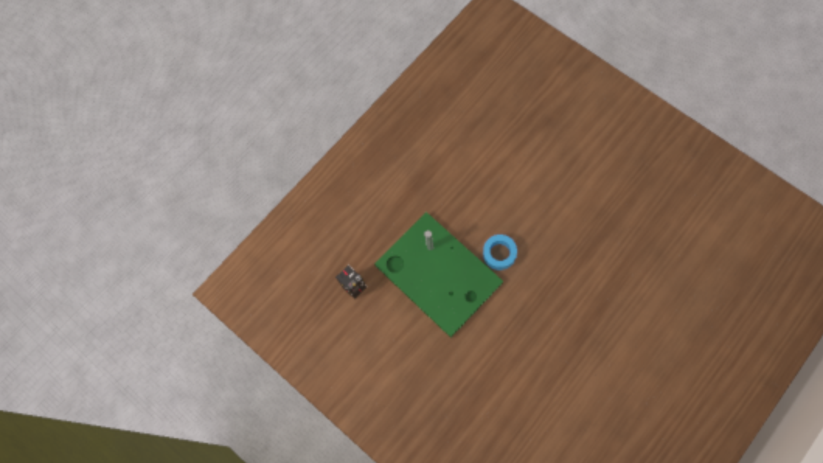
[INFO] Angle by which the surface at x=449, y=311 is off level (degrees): 0 degrees
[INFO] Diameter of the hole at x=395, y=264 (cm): 2.7 cm
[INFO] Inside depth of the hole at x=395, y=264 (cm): 1.0 cm
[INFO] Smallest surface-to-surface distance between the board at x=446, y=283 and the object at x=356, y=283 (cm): 3.1 cm
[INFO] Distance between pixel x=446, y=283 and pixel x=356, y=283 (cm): 13.7 cm
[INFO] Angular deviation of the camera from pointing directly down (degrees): 18 degrees
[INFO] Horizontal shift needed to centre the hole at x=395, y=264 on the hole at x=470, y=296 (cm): 12.4 cm
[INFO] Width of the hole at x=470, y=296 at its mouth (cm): 1.8 cm
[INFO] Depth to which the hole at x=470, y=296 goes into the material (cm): 0.9 cm
